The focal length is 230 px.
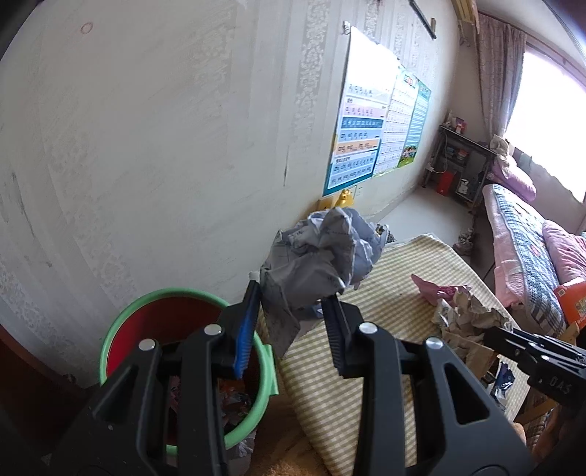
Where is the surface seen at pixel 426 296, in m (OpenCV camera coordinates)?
(0.258, 0.127, 0.360)

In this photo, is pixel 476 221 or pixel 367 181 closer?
pixel 367 181

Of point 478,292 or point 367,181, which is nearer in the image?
point 478,292

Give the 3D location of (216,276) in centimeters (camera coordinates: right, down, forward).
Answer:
(-20.5, 12.6, 58.4)

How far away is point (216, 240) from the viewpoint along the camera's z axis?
1.717ft

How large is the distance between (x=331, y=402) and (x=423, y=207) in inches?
76.24

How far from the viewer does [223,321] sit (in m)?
0.09

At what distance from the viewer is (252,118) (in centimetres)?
41.7

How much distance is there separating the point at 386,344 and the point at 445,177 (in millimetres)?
2599

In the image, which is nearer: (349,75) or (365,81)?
(349,75)

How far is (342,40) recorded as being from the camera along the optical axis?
0.44 metres

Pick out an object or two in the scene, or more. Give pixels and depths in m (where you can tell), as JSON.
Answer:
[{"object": "bin", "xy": [109, 336]}, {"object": "white paper ball", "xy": [322, 252], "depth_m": 0.106}]

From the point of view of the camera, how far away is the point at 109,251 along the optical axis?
32.1 centimetres

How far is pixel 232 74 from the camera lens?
0.33 m

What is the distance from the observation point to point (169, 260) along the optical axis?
1.453 ft

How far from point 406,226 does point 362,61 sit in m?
1.21

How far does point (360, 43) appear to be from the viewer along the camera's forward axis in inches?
19.06

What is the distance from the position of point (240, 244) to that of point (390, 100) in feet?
2.77
